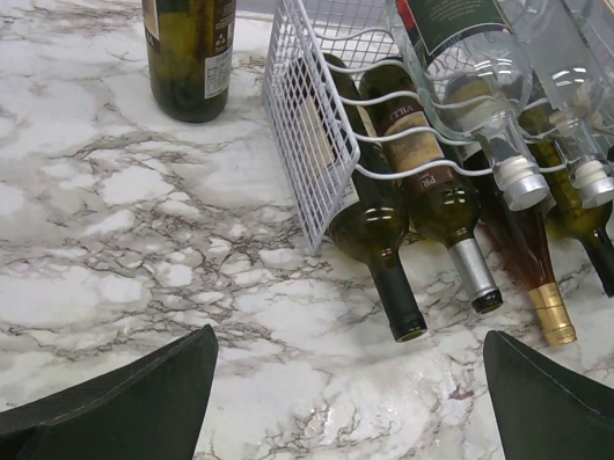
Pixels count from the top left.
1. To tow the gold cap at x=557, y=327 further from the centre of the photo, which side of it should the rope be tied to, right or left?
right
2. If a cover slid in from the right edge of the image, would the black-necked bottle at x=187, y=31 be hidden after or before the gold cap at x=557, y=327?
after
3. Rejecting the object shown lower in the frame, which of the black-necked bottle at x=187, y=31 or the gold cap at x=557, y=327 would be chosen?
the black-necked bottle
